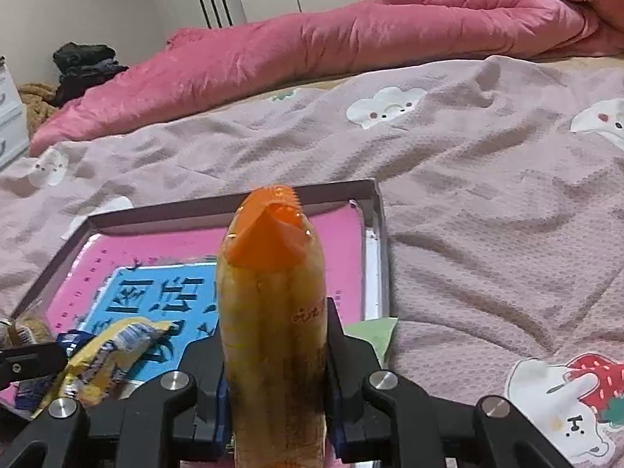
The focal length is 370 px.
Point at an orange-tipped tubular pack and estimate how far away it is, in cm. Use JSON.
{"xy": [269, 263], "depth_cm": 7.5}
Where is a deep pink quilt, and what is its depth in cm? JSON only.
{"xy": [478, 0], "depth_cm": 65.4}
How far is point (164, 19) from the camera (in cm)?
307.3
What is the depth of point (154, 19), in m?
2.958
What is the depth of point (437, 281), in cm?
21.6
